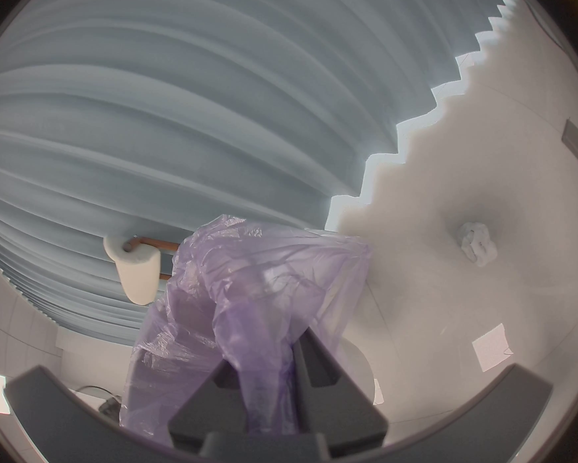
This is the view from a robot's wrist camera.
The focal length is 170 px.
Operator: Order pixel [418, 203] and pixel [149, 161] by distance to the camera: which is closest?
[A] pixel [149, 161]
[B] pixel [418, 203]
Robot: [A] pixel [149, 161]
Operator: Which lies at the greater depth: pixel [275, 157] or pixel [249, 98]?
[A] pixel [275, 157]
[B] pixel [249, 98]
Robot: [A] pixel [275, 157]
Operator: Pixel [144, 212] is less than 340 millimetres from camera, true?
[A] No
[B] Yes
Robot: [A] No
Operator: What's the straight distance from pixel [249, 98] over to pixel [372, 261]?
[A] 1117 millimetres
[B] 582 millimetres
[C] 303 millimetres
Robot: [B] 582 millimetres
